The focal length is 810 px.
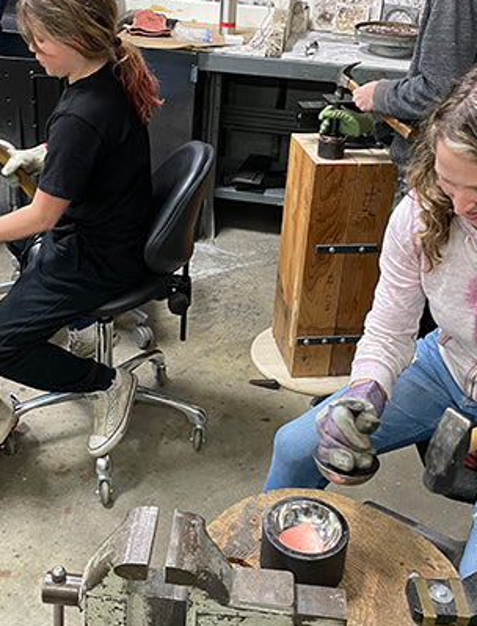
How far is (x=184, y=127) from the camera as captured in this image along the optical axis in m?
3.31

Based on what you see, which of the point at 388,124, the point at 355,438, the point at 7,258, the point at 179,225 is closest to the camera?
the point at 355,438

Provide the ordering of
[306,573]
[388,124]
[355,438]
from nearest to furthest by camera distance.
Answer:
[306,573]
[355,438]
[388,124]

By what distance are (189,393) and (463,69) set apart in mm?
1251

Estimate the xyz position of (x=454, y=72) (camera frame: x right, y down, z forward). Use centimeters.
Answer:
(54, -61, 204)

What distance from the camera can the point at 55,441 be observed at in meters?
2.32

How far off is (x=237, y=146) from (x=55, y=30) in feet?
7.99

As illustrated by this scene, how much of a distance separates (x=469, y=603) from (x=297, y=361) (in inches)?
58.3

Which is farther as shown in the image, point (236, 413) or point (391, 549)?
point (236, 413)

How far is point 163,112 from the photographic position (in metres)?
3.30

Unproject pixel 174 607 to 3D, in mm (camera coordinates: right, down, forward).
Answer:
(-79, 360, 1013)

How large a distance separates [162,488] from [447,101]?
4.27 ft

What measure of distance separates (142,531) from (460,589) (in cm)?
46

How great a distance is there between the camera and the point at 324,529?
3.87 ft

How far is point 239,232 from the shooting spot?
3695 mm

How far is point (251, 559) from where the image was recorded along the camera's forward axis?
4.01 ft

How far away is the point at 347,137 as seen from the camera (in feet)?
7.75

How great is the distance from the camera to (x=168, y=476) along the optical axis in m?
2.22

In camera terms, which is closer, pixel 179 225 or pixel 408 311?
pixel 408 311

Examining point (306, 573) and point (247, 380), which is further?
point (247, 380)

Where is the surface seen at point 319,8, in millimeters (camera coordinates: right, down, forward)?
(371, -1397, 3657)

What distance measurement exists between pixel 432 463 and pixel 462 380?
12.2 inches

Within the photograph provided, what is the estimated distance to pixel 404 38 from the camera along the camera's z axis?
10.5 feet
